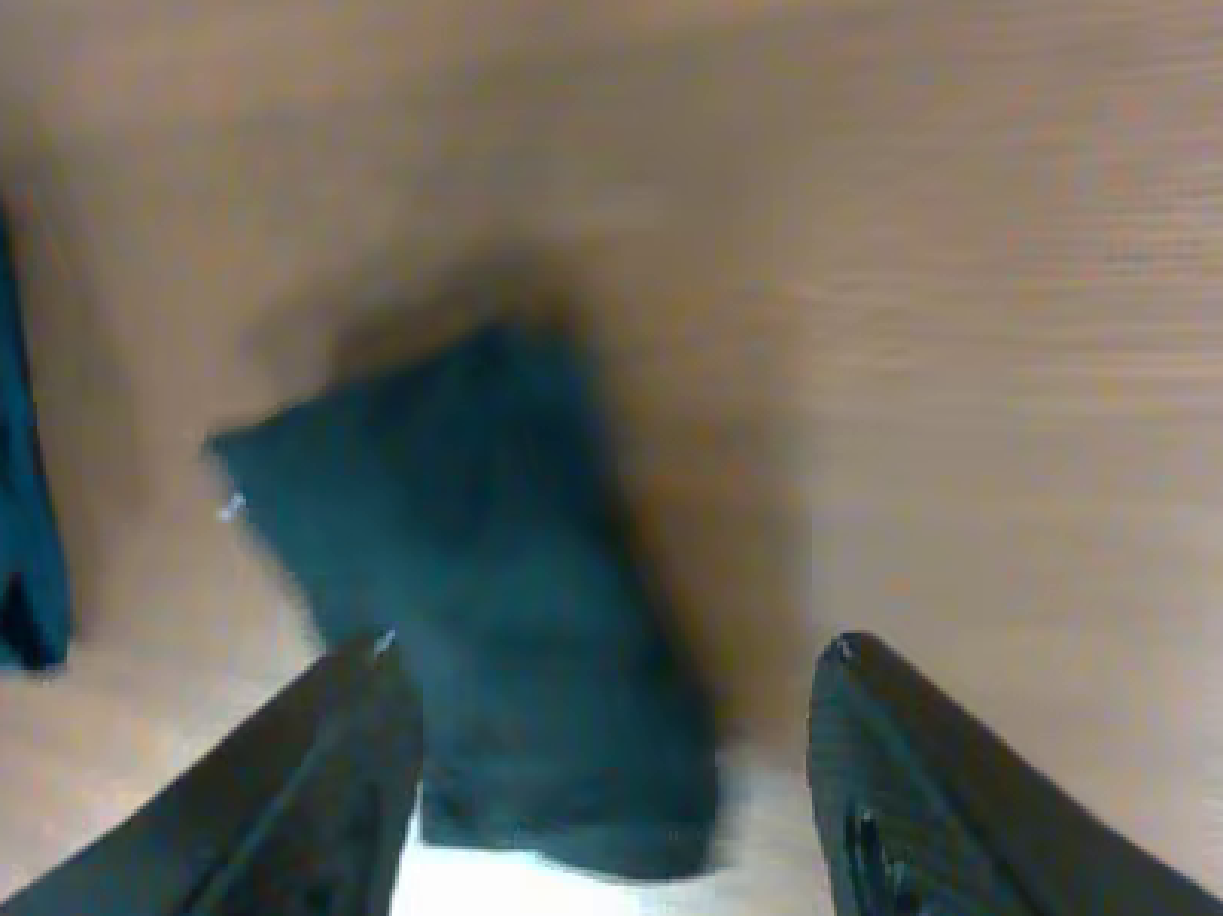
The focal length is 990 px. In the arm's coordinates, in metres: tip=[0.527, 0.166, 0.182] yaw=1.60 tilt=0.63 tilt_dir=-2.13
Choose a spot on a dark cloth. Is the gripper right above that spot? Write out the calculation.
Dark cloth: pixel (424, 485)
Spot straight below the gripper: (991, 511)
Gap right in the image ~ -0.148 m
Gap up in the image ~ 0.001 m
Image right, in the arm's axes = (cos(yaw), sin(yaw)) = (cos(1.60), sin(1.60)) = (-0.029, 1.000)
Image up, in the arm's axes = (-sin(yaw), cos(yaw)) = (-1.000, -0.029)
Move = gap right * image right + gap up * image up = -0.148 * (-0.029, 1.000) + 0.001 * (-1.000, -0.029) = (0.003, -0.148) m
New position = tip + move = (0.527, 0.166) + (0.003, -0.148) = (0.530, 0.018) m
Distance to move = sqrt(0.003**2 + (-0.148)**2) = 0.148 m
Lined up (within 0.02 m)? 0.148 >= 0.02, so no
